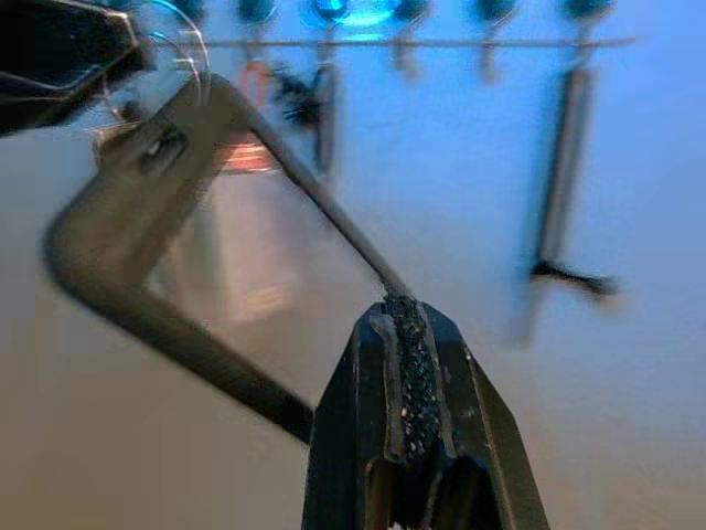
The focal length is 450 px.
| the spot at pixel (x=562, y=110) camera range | 21.6 centimeters |
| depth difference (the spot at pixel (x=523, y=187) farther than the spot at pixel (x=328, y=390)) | 14.7 centimeters |
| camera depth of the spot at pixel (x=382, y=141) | 23.4 centimeters |
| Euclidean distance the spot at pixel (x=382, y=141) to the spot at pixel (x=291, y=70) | 5.9 centimeters |
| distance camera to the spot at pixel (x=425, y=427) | 7.0 centimeters |
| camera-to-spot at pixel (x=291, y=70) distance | 22.9 centimeters |
